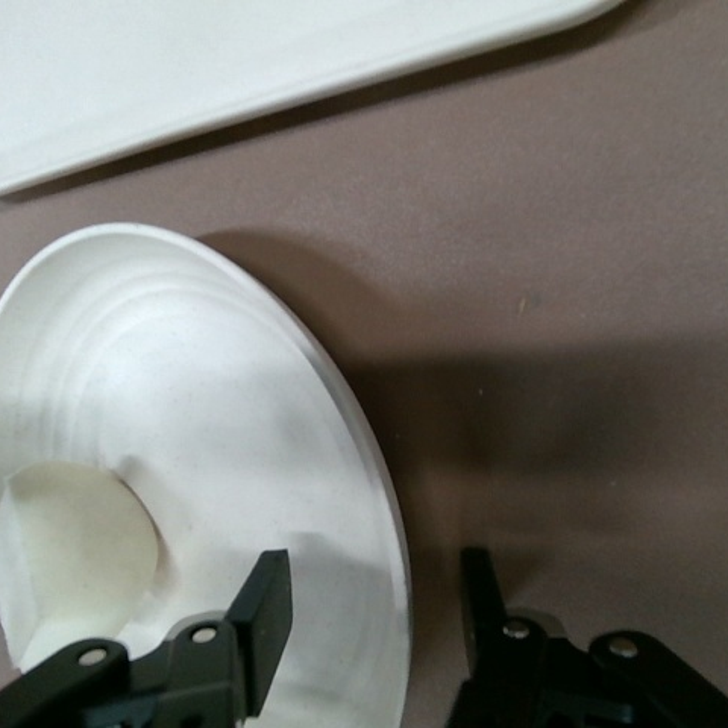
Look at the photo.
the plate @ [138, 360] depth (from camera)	0.199 meters.
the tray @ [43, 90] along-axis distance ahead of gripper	0.067 meters.
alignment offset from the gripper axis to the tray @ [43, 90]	Left: 0.123 meters and up: 0.154 meters.
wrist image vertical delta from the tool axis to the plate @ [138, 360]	Up: 0.057 meters.
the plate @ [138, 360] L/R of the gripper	Left.
